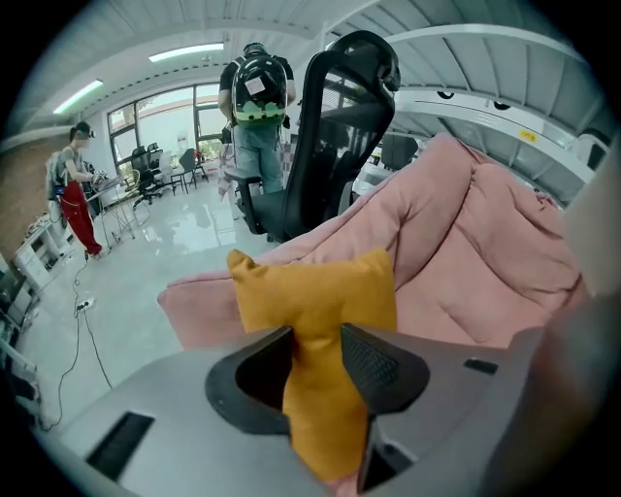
At what distance from the camera does the point at (409, 305) appear? I need it in millimetres.
Answer:
260
Could you estimate how far the point at (264, 142) is from the camera? I need it in millimetres.
Answer:
864
Looking at this photo, what's the depth of the point at (340, 248)? I need it in millimetres.
Answer:
226
In this picture, how far from the camera is the point at (348, 203)? I need it in millimetres.
Answer:
577
please estimate depth for the point at (365, 232)
I need it in millimetres.
Answer:
237
how far away is the point at (409, 305) from the point at (264, 142)
I need it in millimetres.
Answer:
1189
How much is the distance from the point at (348, 203) to the point at (340, 248)? I need it in millimetres.
Answer:
412
